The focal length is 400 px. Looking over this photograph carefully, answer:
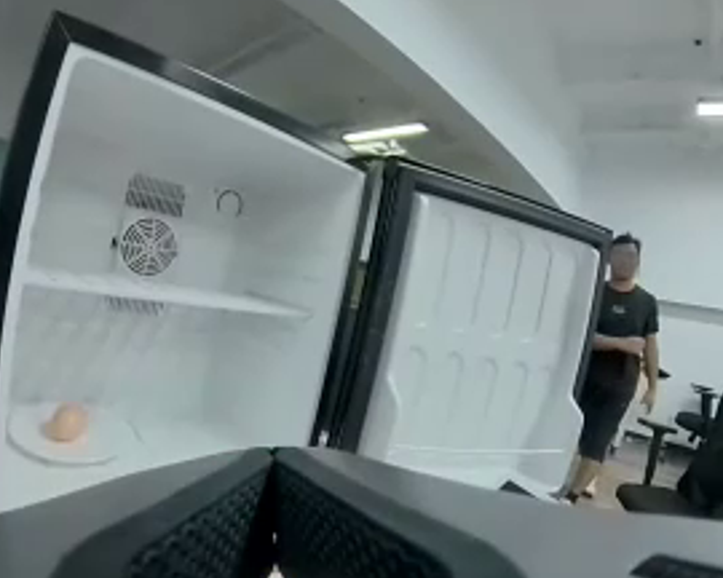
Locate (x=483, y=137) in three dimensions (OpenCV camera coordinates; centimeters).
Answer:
(83.8, -99.1, 262.3)

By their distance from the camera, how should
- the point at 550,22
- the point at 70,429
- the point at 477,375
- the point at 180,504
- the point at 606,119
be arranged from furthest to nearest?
the point at 606,119 > the point at 550,22 > the point at 477,375 > the point at 70,429 > the point at 180,504

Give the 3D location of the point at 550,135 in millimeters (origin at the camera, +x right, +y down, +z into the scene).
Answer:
(1733, -1336, 3456)

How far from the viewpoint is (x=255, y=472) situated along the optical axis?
0.315ft

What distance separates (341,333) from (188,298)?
0.206m

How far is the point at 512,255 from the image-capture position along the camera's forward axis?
0.580 metres

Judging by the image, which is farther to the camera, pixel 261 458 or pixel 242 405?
pixel 242 405

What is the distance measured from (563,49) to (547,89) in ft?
1.374

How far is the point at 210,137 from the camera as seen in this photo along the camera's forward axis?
411mm

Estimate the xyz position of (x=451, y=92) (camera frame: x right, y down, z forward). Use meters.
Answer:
(0.523, -1.065, 2.106)

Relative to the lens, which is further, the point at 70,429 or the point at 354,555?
the point at 70,429

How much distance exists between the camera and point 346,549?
3.23 inches

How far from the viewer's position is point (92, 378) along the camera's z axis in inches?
18.74

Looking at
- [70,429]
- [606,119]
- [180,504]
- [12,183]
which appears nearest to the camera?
[180,504]

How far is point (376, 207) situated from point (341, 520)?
1.502ft

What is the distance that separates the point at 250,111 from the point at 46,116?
0.641ft

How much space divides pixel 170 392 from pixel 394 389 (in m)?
0.347

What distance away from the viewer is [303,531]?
0.312 feet

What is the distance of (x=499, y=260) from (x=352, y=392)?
27.1cm

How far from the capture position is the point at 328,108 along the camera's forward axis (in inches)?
178.32

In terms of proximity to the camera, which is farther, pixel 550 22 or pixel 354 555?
pixel 550 22

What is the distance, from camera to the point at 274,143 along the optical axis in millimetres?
419

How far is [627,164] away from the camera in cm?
408.6
